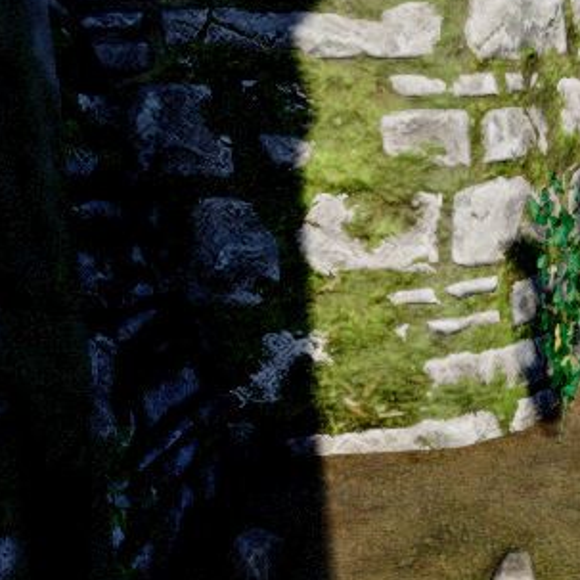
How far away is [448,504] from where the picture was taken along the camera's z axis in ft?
10.9

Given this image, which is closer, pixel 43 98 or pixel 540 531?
pixel 43 98

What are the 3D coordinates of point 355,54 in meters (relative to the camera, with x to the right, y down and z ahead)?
(0.38, -1.36, 3.39)

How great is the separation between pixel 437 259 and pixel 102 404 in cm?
195

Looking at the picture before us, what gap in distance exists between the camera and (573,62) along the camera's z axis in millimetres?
3810

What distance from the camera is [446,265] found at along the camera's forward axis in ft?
11.8

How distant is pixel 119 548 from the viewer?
2.84 m

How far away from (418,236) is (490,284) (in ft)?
1.88

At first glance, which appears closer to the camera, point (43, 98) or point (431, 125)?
point (43, 98)

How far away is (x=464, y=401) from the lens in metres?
3.81

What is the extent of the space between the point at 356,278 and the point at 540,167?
1.40 metres

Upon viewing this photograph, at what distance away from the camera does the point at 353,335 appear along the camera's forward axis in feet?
12.4

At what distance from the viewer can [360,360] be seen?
3.82 metres

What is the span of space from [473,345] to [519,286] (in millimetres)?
484

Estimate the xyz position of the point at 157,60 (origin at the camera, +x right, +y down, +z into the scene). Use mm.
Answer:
(-737, -1328, 3557)

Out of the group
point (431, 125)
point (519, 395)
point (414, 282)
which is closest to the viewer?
point (431, 125)

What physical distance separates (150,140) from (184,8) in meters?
0.78

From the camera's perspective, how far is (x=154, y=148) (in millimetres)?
3682

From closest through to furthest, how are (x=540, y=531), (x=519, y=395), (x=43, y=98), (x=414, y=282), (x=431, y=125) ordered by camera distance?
(x=43, y=98)
(x=540, y=531)
(x=431, y=125)
(x=414, y=282)
(x=519, y=395)

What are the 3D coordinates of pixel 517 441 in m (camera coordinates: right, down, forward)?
(1.47, 0.96, 3.85)

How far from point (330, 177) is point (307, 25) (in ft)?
2.85

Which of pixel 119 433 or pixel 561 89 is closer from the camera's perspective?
pixel 119 433

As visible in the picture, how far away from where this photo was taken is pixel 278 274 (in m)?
3.76
